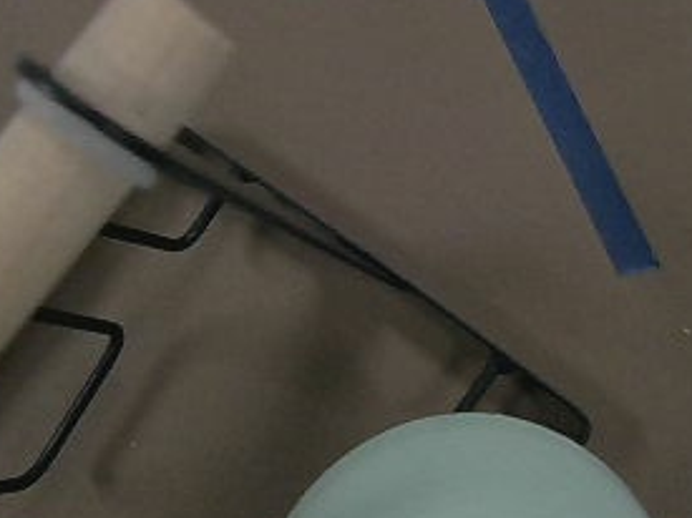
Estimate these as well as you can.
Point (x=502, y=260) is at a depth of 11 inches.
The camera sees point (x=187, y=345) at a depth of 12 inches.
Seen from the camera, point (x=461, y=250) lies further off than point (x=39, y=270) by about 7 inches.
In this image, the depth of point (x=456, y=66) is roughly 12 inches.
